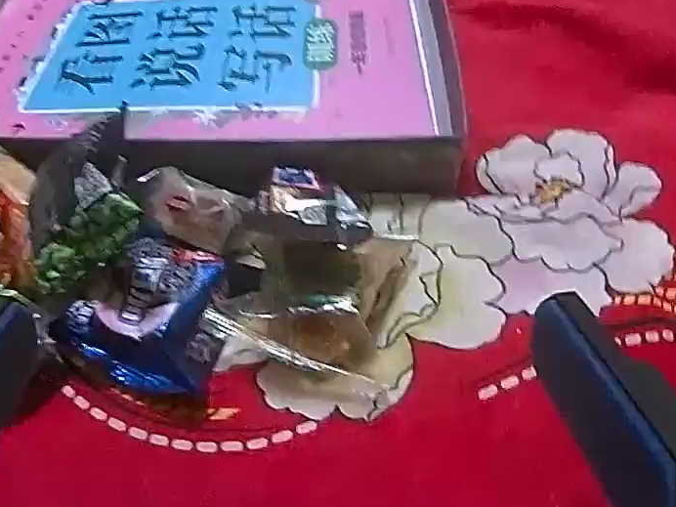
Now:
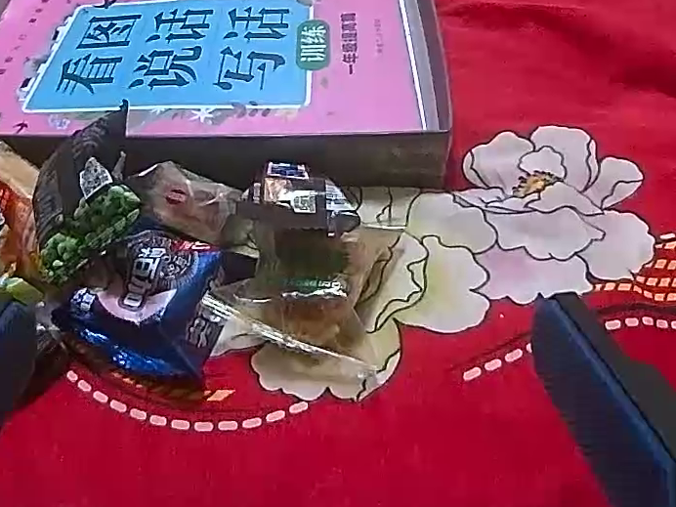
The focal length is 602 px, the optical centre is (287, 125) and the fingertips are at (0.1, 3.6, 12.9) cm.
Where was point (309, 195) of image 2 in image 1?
[319, 205]
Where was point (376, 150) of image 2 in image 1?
[387, 156]
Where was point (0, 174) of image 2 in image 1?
out of view
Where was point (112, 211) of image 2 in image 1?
[111, 220]
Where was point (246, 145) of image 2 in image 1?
[251, 149]
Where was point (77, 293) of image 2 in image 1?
[74, 305]
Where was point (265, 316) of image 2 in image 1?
[271, 332]
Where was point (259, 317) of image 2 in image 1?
[265, 333]
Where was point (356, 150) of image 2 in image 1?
[365, 156]
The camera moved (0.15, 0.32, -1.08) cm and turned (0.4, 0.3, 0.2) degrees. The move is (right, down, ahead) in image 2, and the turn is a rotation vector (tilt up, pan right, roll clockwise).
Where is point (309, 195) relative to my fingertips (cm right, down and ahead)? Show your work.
In image 1: (319, 205)
Lens distortion: small
Corrected for the turn = (319, 205) rotated by (-0.4, -0.3, -0.2) degrees = (316, 209)
Disparity in y = 209 - 195 = 14 px
Pixels from centre = 209 - 125 = 84 px
Depth = (focal length · move down - pixels from centre · move ahead) / disparity = (602 · 0.32 - 84 · (-1.08)) / 14 = (192.64 - (-90.72)) / 14 = 283.36 / 14 = 20.2 cm
Right of the camera = (x - centre x) · depth / focal length = (309 - 287) · 20.2 / 602 = 0.7 cm
Down from the camera = (y - centre y) · depth / focal length = (195 - 125) · 20.2 / 602 = 2.3 cm
From the fingertips = (right, down, depth) - fingertips = (0.7, 2.3, 20.2) - (0.1, 3.6, 12.9) = (0.6, -1.3, 7.3) cm
If I closed now, would that point be between the fingertips? no
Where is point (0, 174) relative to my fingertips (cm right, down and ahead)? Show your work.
In image 1: out of view, so can't triangulate
Estimated depth ≈ 24.6 cm
Right of the camera ≈ -12.8 cm
Down from the camera ≈ 2.2 cm
From the fingertips = (right, down, depth) - fingertips = (-12.8, 2.2, 24.6) - (0.1, 3.6, 12.9) = (-12.9, -1.4, 11.7) cm
If I closed now, would that point be between the fingertips? no
